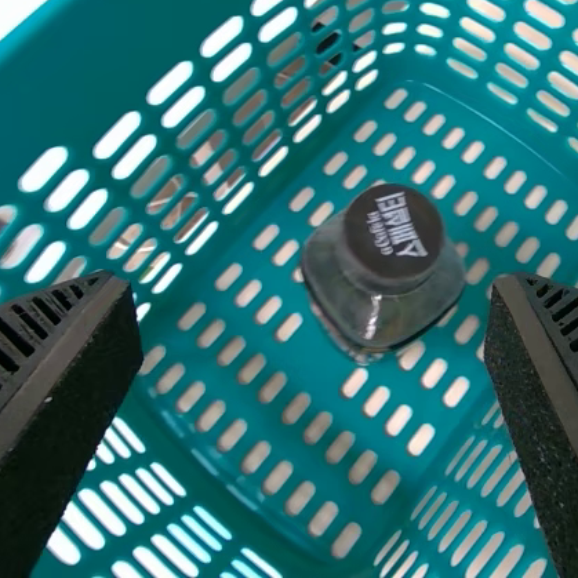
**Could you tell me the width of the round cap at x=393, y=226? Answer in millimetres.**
38 mm

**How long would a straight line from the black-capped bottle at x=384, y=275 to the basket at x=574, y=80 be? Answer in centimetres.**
22 cm

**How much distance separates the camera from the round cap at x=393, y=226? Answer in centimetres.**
20 cm

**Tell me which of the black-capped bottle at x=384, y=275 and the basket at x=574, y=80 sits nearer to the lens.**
the black-capped bottle

